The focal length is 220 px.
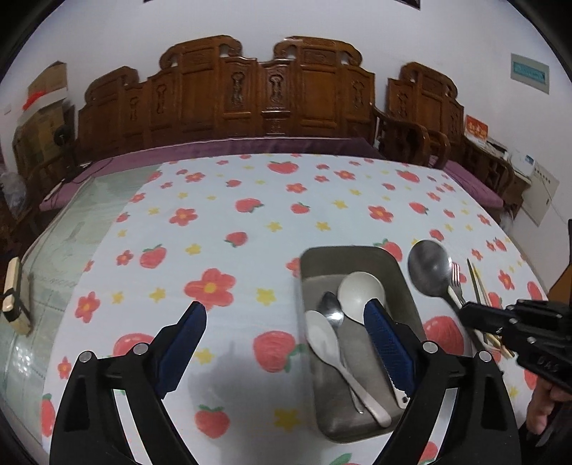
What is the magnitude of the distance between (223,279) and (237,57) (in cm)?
128.1

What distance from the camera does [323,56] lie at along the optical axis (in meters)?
0.916

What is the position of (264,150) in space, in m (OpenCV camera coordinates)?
(-0.100, -0.430, 0.954)

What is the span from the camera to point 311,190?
1.528 feet

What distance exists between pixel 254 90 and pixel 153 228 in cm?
106.4

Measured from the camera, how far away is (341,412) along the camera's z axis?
0.535ft

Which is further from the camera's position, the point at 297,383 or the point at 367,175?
the point at 367,175

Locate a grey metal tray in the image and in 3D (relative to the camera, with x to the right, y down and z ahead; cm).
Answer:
(404, 286), at (13.5, 4.9, 22.0)

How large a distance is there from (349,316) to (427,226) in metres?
0.293

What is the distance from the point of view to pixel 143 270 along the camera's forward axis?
11.23 inches

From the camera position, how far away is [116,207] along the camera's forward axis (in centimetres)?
41.2

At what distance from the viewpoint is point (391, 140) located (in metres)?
0.921

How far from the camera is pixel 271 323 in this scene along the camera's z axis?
0.241m

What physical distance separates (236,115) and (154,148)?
1.753 feet

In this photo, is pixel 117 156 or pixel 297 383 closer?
pixel 297 383

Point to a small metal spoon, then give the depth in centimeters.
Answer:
(331,308), 23.6 centimeters

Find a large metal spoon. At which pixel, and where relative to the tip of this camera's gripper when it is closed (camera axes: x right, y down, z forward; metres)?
(429, 268), offset (0.118, -0.014, 0.021)

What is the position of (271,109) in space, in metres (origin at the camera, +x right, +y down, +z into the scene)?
(-0.081, -0.754, 1.074)

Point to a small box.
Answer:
(13, 293)

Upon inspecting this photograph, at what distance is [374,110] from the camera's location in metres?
1.052

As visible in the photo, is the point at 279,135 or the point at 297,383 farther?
the point at 279,135
